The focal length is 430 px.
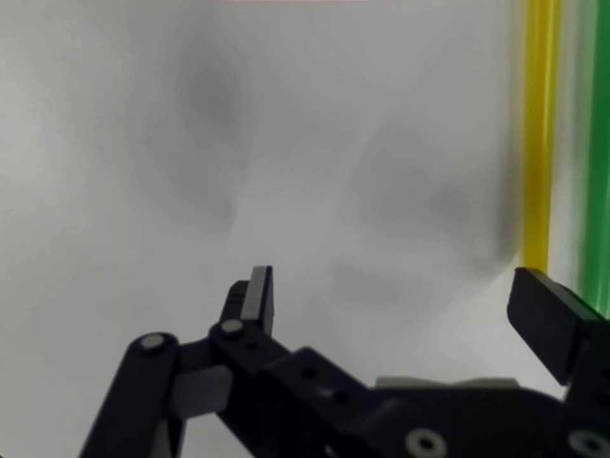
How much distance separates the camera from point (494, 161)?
0.14m

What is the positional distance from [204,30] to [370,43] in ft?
0.17

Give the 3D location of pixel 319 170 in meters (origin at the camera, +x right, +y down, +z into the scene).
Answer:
(0.005, -0.021, 0.157)

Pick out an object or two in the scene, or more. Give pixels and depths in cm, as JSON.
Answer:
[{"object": "yellow straw", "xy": [539, 140], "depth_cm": 13.4}]

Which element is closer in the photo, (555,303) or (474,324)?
(555,303)

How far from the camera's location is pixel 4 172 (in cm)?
19.3

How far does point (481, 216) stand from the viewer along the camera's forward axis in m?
0.15

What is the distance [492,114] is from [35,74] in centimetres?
16.1

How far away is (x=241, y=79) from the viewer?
144 millimetres

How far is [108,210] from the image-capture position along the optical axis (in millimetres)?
192

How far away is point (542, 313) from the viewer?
0.14 metres

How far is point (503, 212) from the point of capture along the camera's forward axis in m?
0.15

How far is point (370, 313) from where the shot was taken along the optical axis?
194 millimetres

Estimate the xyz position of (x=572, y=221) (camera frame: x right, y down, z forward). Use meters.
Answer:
(0.090, -0.003, 0.147)

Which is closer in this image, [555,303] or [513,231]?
[555,303]

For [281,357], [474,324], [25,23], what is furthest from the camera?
[474,324]

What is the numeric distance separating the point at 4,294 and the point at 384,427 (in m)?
0.26

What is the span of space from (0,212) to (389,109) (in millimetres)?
190
